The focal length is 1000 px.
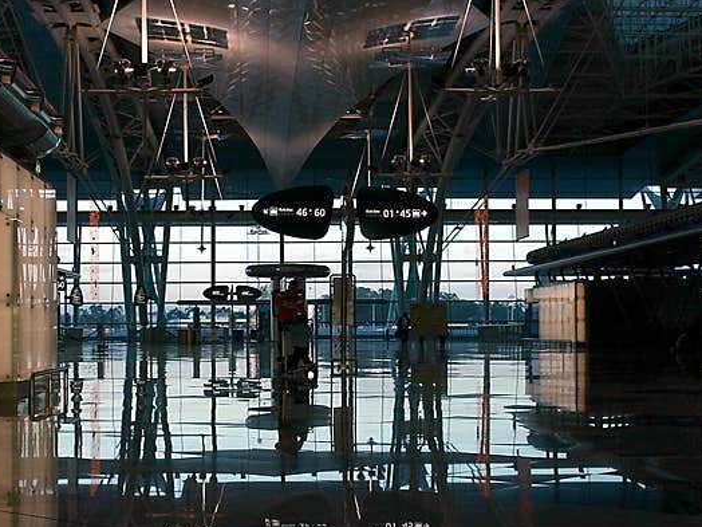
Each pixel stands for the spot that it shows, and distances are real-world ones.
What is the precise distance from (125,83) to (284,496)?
1488cm

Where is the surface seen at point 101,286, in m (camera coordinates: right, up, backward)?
(-16.78, -1.51, -66.23)

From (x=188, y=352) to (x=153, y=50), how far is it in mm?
18550

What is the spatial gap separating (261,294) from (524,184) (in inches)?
1047

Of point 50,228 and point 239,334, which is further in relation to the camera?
point 239,334

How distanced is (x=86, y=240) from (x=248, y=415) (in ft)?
182

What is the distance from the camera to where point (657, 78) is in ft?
153

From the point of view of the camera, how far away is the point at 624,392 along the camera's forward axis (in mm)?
18594

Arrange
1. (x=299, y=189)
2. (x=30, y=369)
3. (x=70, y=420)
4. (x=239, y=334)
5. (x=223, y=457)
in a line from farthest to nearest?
(x=239, y=334) > (x=299, y=189) > (x=30, y=369) > (x=70, y=420) > (x=223, y=457)

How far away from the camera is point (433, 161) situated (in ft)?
110

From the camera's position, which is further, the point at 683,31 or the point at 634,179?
the point at 634,179

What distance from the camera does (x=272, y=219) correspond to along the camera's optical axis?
29374mm

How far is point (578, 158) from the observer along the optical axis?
69.4m

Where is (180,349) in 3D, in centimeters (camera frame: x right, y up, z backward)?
(-877, -439, -5072)

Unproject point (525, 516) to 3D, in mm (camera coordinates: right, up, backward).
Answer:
(1094, -1590, -6293)

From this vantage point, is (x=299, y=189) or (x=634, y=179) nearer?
(x=299, y=189)

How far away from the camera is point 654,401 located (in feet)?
53.6

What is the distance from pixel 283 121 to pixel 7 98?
21.2 meters

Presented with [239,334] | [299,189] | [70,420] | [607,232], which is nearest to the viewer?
[70,420]

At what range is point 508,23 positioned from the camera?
99.4 ft

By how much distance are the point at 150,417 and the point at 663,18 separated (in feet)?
117

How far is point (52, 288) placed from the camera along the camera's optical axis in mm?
18785

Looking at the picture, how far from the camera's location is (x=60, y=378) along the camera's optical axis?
2104cm
